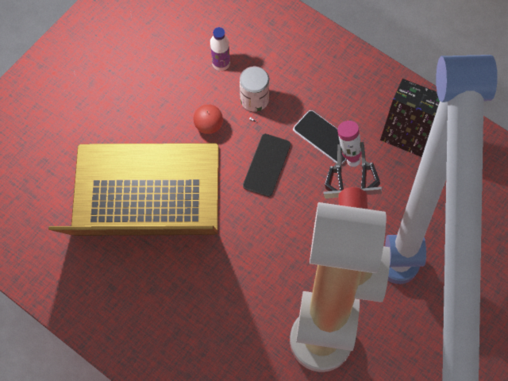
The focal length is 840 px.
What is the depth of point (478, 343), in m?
1.330
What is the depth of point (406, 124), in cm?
202.1
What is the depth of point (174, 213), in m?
2.062
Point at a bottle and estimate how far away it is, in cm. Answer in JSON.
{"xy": [220, 49], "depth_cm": 213.2}
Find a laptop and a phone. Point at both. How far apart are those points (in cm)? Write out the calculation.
Laptop: pixel (144, 190), depth: about 208.6 cm
Phone: pixel (319, 134), depth: about 214.8 cm
Offset across the image: about 45.9 cm
Depth offset = 214.8 - 208.6 = 6.2 cm
Straight-line distance = sqrt(offset across the image^2 + depth offset^2) = sqrt(45.9^2 + 6.2^2) = 46.3 cm
